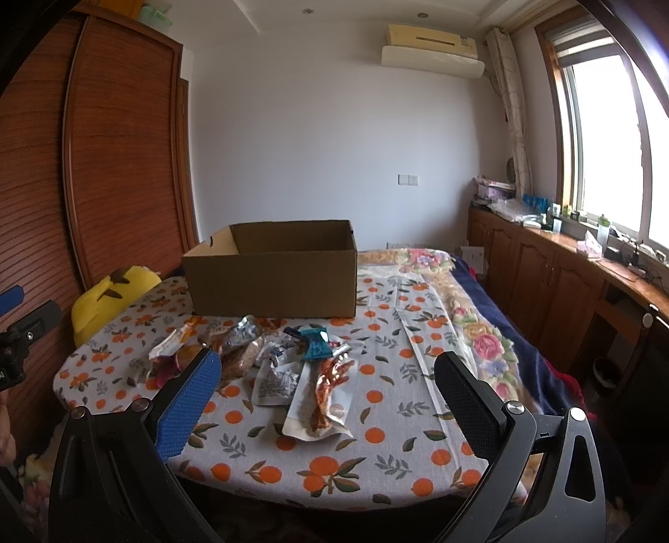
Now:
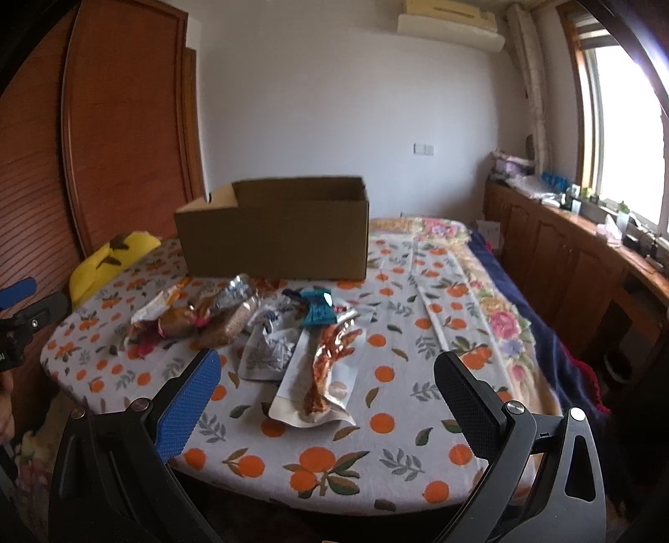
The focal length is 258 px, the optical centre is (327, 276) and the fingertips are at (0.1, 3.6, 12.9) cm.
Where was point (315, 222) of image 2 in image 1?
[310, 269]
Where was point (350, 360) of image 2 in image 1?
[345, 387]
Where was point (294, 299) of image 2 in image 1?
[295, 337]
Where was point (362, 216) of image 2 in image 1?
[351, 263]
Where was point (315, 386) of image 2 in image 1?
[318, 408]
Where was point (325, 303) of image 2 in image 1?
[322, 340]
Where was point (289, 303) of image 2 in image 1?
[291, 340]
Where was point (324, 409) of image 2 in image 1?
[327, 425]
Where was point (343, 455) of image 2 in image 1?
[344, 461]
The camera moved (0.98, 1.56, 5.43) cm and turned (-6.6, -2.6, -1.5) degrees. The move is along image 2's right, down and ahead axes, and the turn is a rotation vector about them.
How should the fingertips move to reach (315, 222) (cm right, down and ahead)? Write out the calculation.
In image 1: (310, 269)
Lens distortion: too large to triangulate
Depth: about 34.3 cm
Right of the camera: about -1.6 cm
Down from the camera: about -7.4 cm
From the fingertips = (right, down, depth) - fingertips = (-1.6, -7.4, 34.3) - (0.1, 3.6, 12.9) = (-1.7, -11.0, 21.4) cm
Between the fingers? no
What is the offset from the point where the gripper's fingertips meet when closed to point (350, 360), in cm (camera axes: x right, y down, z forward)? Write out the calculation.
In image 1: (345, 387)
Lens distortion: small
Corrected for the turn = (345, 387) rotated by (6.6, 2.6, 1.5) degrees = (353, 354)
Shift in y = 354 - 360 = -6 px, too small to triangulate
Depth: about 25.5 cm
Right of the camera: about 2.3 cm
Down from the camera: about 8.6 cm
From the fingertips = (right, down, depth) - fingertips = (2.3, 8.6, 25.5) - (0.1, 3.6, 12.9) = (2.2, 5.0, 12.6) cm
Between the fingers? no
